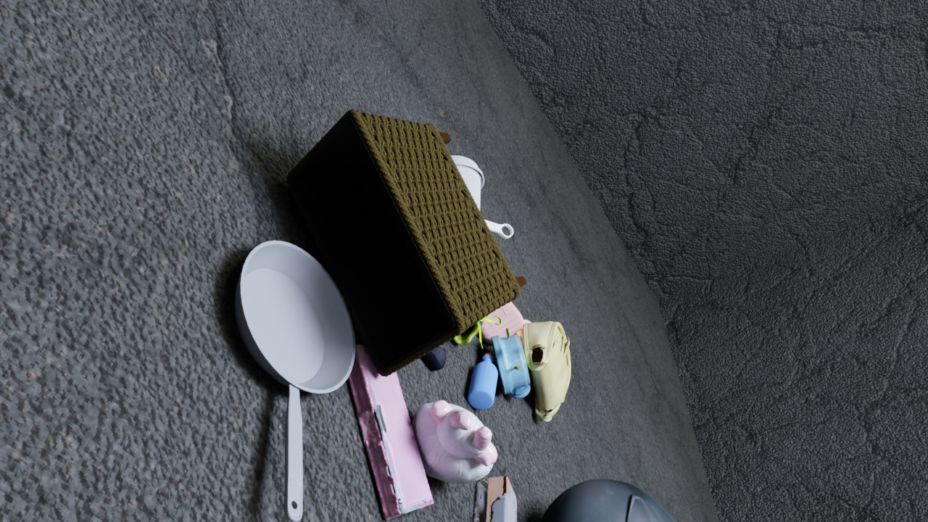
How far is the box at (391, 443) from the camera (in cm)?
91.4
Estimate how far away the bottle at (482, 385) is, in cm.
124.0
